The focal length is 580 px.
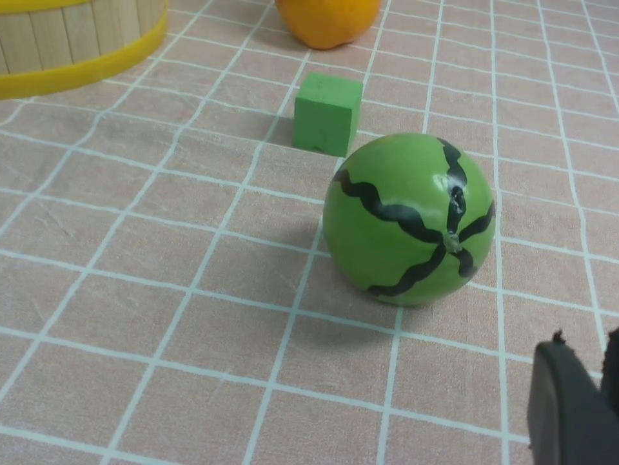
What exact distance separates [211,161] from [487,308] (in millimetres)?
176

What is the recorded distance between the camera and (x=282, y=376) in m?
0.243

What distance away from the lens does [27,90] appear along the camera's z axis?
0.377 metres

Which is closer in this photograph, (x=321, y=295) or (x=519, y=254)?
(x=321, y=295)

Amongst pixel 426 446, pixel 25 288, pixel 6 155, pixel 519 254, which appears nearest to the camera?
pixel 426 446

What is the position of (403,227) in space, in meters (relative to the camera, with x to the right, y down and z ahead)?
(0.037, -0.002, 0.225)

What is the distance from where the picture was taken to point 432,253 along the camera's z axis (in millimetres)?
227

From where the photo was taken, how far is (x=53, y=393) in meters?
0.232

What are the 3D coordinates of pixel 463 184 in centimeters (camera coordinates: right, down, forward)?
(6.2, -1.9, 23.0)

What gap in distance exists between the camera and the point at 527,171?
363mm

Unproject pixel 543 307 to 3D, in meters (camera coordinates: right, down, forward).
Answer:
(0.114, 0.037, 0.279)

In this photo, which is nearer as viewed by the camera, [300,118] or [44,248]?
[44,248]

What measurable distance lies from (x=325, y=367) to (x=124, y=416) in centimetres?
8.0

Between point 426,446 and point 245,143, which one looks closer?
point 426,446

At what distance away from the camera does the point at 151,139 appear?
0.358 meters

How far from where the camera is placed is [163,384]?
0.780 feet

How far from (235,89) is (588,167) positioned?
9.51 inches

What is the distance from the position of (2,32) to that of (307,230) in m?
0.209

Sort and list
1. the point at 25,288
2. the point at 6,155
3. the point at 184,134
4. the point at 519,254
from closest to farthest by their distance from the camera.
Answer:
the point at 25,288
the point at 519,254
the point at 6,155
the point at 184,134

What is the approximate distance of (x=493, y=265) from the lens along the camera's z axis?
0.299m

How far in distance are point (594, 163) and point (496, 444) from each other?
8.98 inches

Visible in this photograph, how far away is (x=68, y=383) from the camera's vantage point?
23.6cm

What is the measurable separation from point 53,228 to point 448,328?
19.6 centimetres
